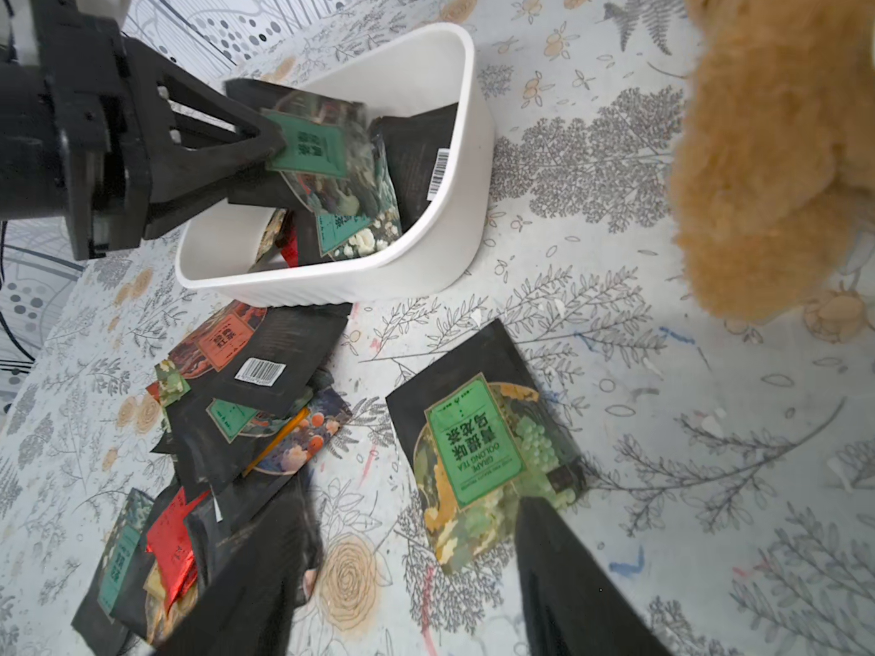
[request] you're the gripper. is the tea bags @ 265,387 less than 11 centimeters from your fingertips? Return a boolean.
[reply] false
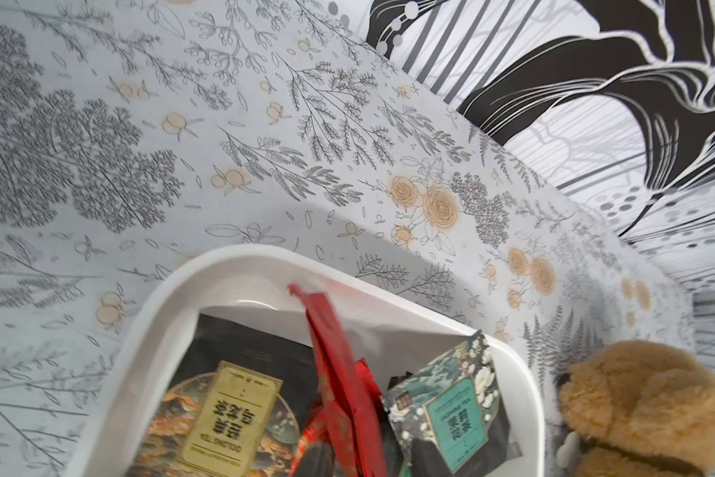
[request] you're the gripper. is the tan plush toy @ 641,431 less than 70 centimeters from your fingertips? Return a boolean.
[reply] true
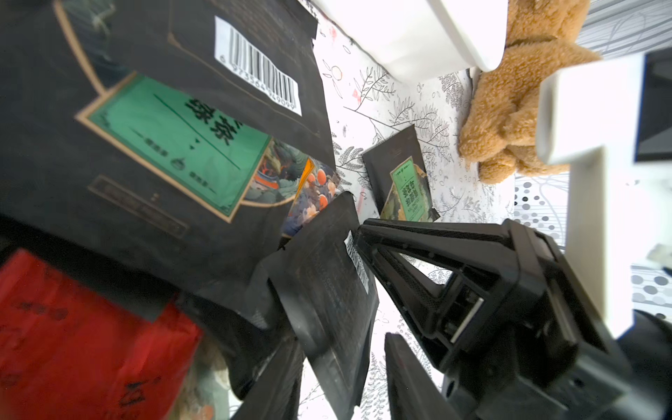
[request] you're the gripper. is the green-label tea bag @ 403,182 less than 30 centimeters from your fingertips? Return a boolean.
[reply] true
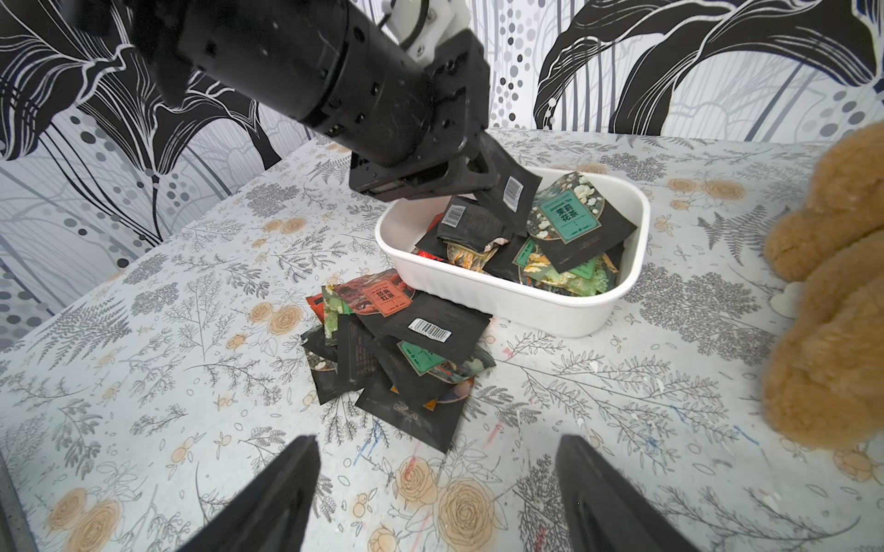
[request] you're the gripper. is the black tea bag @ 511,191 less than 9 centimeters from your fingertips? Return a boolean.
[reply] false
